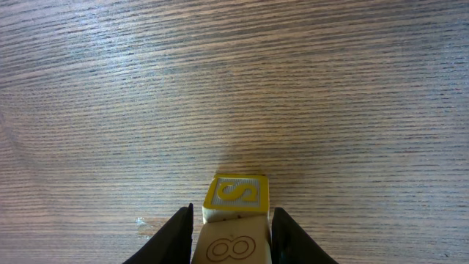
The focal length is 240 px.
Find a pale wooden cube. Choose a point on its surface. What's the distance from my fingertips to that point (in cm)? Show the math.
Where the fingertips would meet: at (231, 218), depth ≈ 9.5 cm
Pale wooden cube: at (233, 243), depth ≈ 9.0 cm
Ahead = object depth − fingertip depth = 9.0 − 9.5 = -0.5 cm
Right of the fingertips ≈ 0.1 cm
Down from the fingertips ≈ 0.8 cm
Total distance = √(ahead² + right² + down²) = √((-0.5)² + 0.1² + 0.8²) = 0.9 cm
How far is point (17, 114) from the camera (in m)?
0.135
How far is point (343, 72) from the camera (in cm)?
10.7
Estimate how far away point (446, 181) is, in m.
0.119
